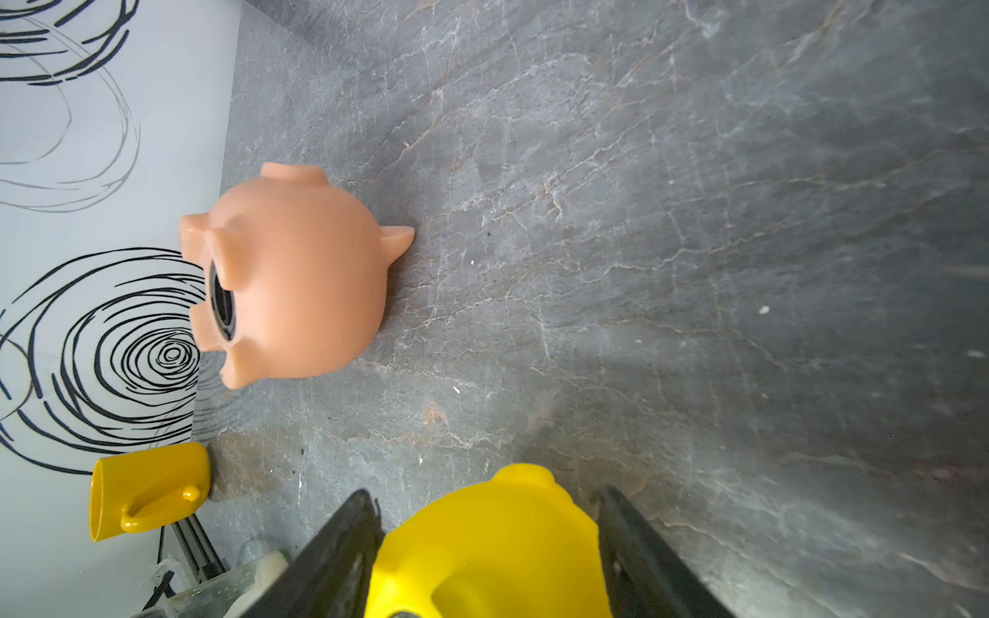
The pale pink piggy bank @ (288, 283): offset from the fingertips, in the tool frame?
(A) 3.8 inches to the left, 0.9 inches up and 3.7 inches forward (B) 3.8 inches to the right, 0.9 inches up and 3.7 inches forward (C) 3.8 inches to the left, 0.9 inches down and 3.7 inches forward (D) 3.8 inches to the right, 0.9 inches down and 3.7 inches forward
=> A
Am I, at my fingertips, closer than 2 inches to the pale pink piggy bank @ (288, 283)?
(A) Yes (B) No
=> B
